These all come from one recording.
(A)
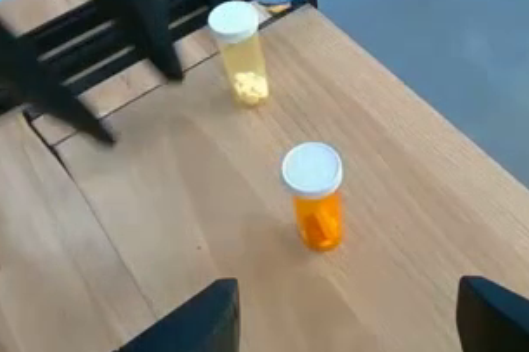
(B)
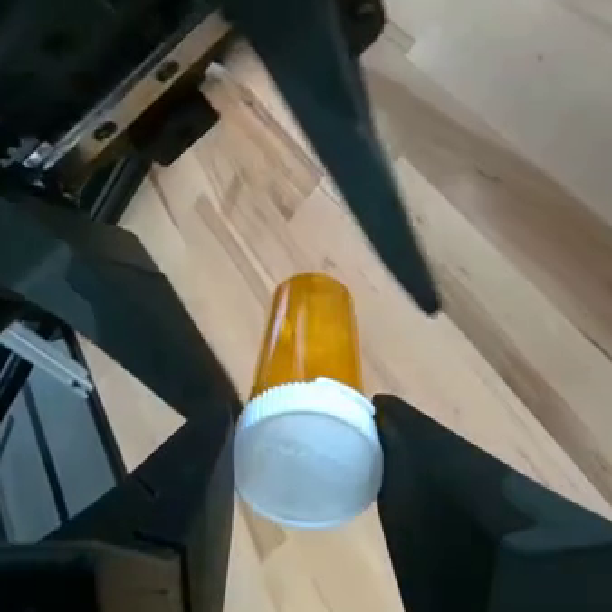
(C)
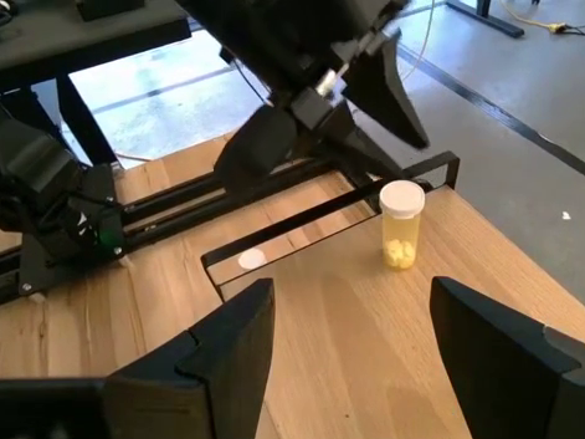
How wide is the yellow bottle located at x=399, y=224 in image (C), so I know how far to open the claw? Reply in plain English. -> Around 0.023 m across.
